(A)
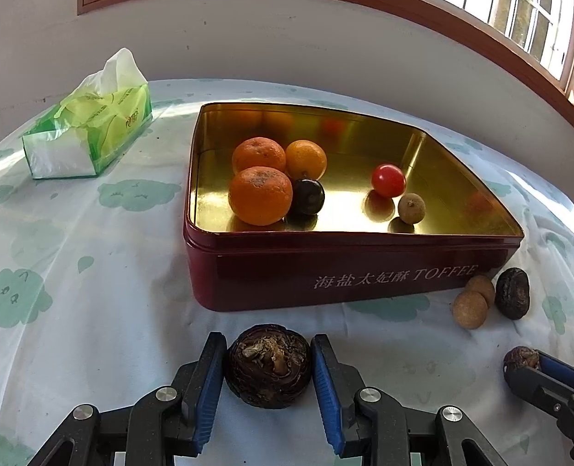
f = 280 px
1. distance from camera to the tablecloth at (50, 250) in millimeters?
142 millimetres
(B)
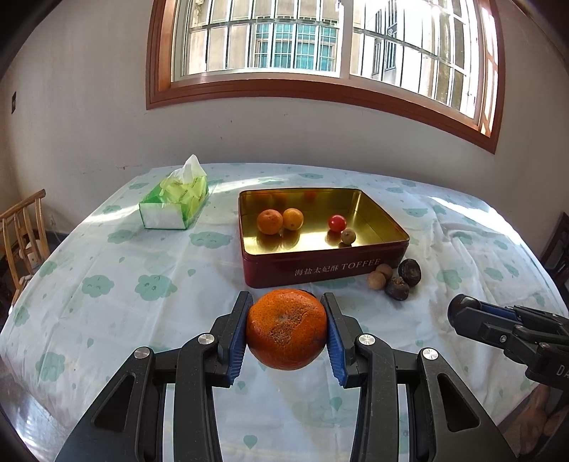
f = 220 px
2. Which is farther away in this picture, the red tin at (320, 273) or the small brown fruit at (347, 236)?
the small brown fruit
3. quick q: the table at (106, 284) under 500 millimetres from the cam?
yes
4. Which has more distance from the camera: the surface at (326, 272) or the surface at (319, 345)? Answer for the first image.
the surface at (326, 272)
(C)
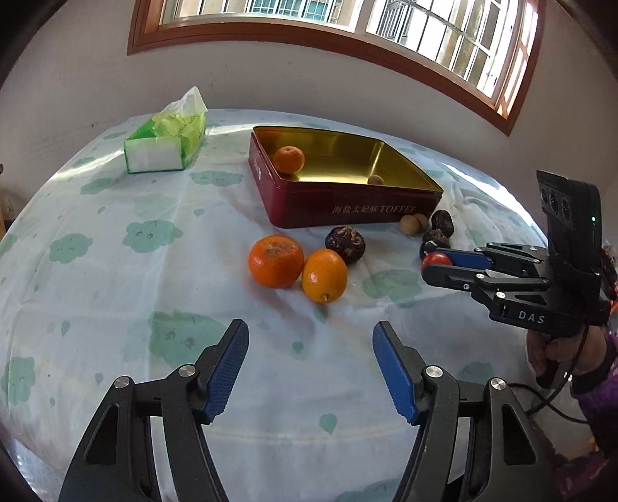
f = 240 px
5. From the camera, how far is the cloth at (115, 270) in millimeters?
153 millimetres
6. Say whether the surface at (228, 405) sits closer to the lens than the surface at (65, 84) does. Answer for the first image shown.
yes
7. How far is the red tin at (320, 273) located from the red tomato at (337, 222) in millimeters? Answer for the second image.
120 millimetres
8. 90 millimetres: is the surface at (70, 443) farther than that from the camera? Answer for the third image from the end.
no
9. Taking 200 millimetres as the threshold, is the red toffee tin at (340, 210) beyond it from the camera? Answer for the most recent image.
yes
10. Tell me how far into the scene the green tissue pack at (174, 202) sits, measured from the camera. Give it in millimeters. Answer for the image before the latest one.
324 millimetres
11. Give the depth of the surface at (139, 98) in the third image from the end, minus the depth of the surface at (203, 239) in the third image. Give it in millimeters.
61 millimetres
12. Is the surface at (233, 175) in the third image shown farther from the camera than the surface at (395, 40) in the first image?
no
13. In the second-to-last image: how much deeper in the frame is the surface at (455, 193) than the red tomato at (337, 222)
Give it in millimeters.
288 millimetres
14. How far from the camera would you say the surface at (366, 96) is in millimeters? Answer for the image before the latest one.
591 millimetres
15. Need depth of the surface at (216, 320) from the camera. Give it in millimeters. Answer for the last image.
152 millimetres
